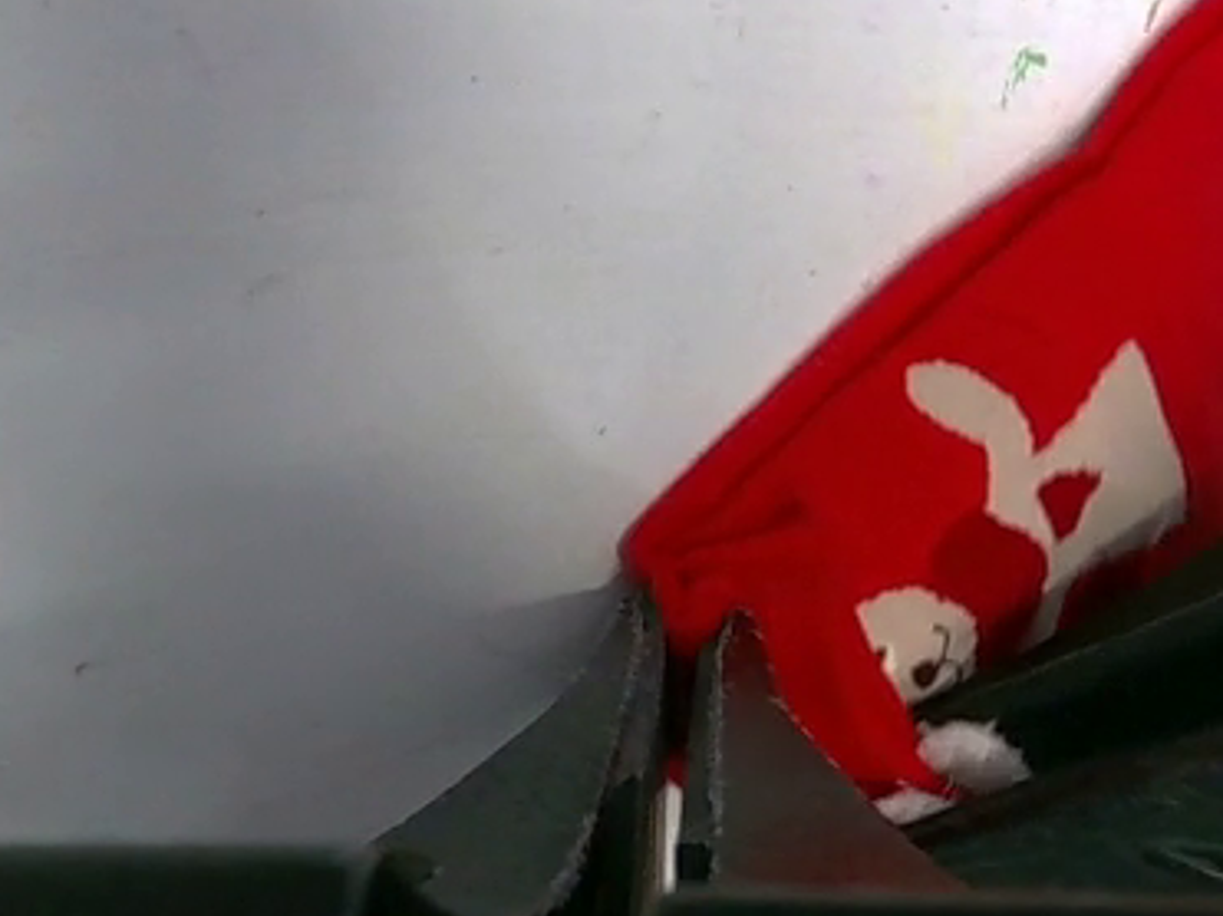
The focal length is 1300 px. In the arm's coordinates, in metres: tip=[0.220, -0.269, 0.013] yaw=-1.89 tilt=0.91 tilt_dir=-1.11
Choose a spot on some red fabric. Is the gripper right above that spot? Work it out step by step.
Red fabric: at (1102, 370)
Spot straight below the gripper: (656, 615)
Gap right in the image ≈ 0.071 m
Gap up in the image ≈ 0.022 m
Image right, in the arm's axes = (cos(yaw), sin(yaw)) = (cos(-1.89), sin(-1.89)) = (-0.314, -0.949)
Image up, in the arm's axes = (-sin(yaw), cos(yaw)) = (0.949, -0.314)
Move = gap right × image right + gap up × image up = 0.071 × (-0.314, -0.949) + 0.022 × (0.949, -0.314) = (-0.001, -0.074) m
New position = tip + move = (0.220, -0.269) + (-0.001, -0.074) = (0.219, -0.343) m
Length of the move = √((-0.001)² + (-0.074)²) = 0.074 m
Lined up (within 0.02 m)? 0.074 ≥ 0.02, so no
